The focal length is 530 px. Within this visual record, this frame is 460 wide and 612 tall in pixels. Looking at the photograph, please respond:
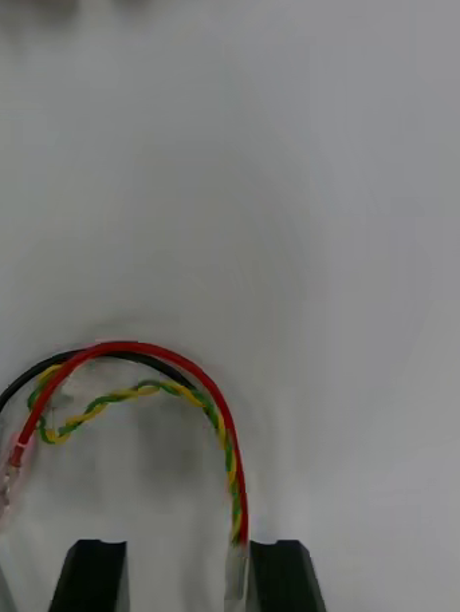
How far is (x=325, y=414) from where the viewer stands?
11.3 centimetres

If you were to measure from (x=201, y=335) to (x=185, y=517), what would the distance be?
43 millimetres

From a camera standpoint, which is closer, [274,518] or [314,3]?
[314,3]

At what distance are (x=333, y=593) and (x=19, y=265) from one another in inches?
4.06

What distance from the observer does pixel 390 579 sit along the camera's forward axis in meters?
0.126

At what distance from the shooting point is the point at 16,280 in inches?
3.98

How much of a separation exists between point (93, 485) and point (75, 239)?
0.179 feet

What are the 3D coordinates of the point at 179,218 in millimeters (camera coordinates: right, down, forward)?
(-10, -16, 100)

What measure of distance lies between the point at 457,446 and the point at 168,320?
68 mm

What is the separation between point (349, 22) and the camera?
9.2cm

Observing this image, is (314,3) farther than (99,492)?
No

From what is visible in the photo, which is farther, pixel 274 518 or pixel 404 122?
pixel 274 518

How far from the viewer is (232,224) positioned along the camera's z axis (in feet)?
0.330

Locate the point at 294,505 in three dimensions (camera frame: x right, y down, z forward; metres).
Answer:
(0.014, 0.044, 0.119)

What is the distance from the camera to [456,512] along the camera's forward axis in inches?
4.80

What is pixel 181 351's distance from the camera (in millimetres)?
107

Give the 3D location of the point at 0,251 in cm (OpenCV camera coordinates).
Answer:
(-4.4, -1.1, 9.9)

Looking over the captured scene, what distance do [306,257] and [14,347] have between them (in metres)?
0.061

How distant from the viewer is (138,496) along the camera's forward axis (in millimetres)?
116

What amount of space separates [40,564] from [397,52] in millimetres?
131

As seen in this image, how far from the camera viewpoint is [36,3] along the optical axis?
0.288 ft
